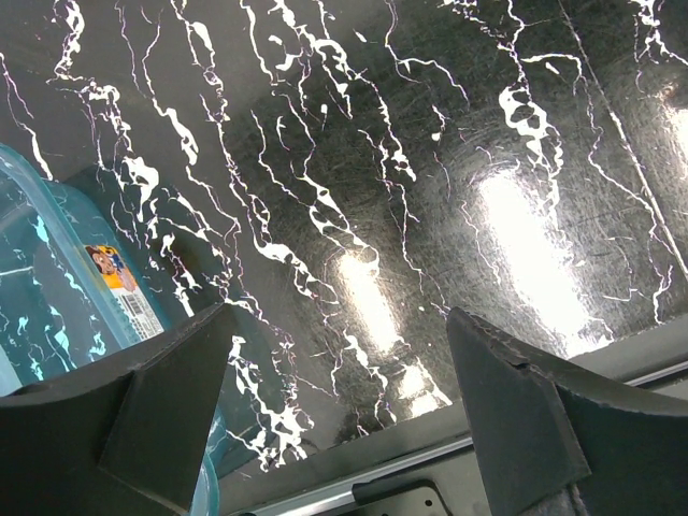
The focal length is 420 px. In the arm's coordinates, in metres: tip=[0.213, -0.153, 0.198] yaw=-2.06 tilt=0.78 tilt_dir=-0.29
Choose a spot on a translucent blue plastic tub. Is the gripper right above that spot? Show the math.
Translucent blue plastic tub: pixel (77, 303)
Going straight down, the gripper lands at: (389, 260)
Error right in the image ≈ -0.301 m
Error up in the image ≈ -0.050 m
Image right, in the arm's axes = (cos(yaw), sin(yaw)) = (cos(-2.06), sin(-2.06)) = (-0.470, -0.883)
Image up, in the arm's axes = (-sin(yaw), cos(yaw)) = (0.883, -0.470)
Move = error right · image right + error up · image up = -0.301 · (-0.470, -0.883) + (-0.050) · (0.883, -0.470) = (0.097, 0.289) m
Target = tip + move = (0.213, -0.153) + (0.097, 0.289) = (0.310, 0.136) m
Distance to move = √(0.097² + 0.289²) = 0.305 m
Lined up (within 0.02 m)? 0.305 ≥ 0.02, so no
